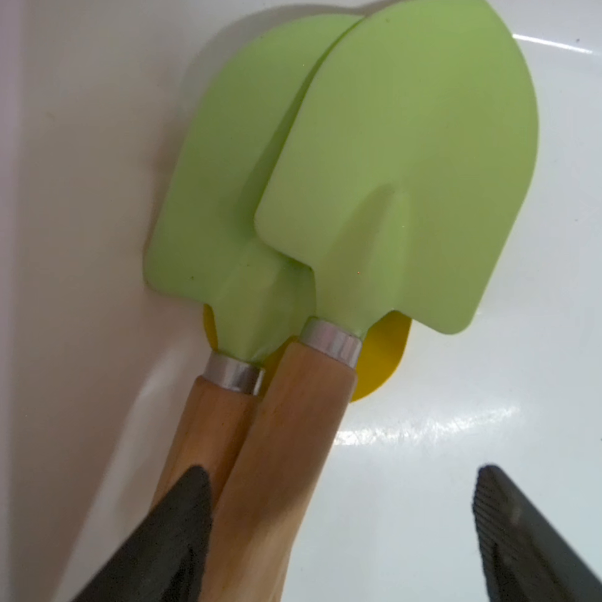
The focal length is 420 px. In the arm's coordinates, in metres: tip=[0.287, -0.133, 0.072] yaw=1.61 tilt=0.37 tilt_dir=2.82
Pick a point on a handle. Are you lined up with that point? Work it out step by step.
Handle: at (291, 435)
Where the gripper would land: (332, 444)
Gap right in the picture ≈ -0.011 m
Gap up in the picture ≈ 0.003 m
Picture right, in the arm's axes = (cos(yaw), sin(yaw)) = (cos(1.61), sin(1.61)) = (-0.039, 0.999)
Picture up, in the arm's axes = (-sin(yaw), cos(yaw)) = (-0.999, -0.039)
Move = gap right × picture right + gap up × picture up = -0.011 × (-0.039, 0.999) + 0.003 × (-0.999, -0.039) = (-0.003, -0.011) m
Goal = tip + move = (0.287, -0.133) + (-0.003, -0.011) = (0.284, -0.144) m
Length of the move = √((-0.003)² + (-0.011)²) = 0.011 m
Lined up (within 0.02 m)? 0.011 < 0.02, so yes
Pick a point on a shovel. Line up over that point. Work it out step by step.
Shovel: at (399, 179)
Where the gripper would land: (332, 444)
Gap right in the picture ≈ 0.022 m
Gap up in the picture ≈ 0.067 m
Picture right, in the arm's axes = (cos(yaw), sin(yaw)) = (cos(1.61), sin(1.61)) = (-0.039, 0.999)
Picture up, in the arm's axes = (-sin(yaw), cos(yaw)) = (-0.999, -0.039)
Move = gap right × picture right + gap up × picture up = 0.022 × (-0.039, 0.999) + 0.067 × (-0.999, -0.039) = (-0.068, 0.019) m
Goal = tip + move = (0.287, -0.133) + (-0.068, 0.019) = (0.219, -0.114) m
Length of the move = √((-0.068)² + 0.019²) = 0.071 m
Lined up already (within 0.02 m)? 0.071 ≥ 0.02, so no
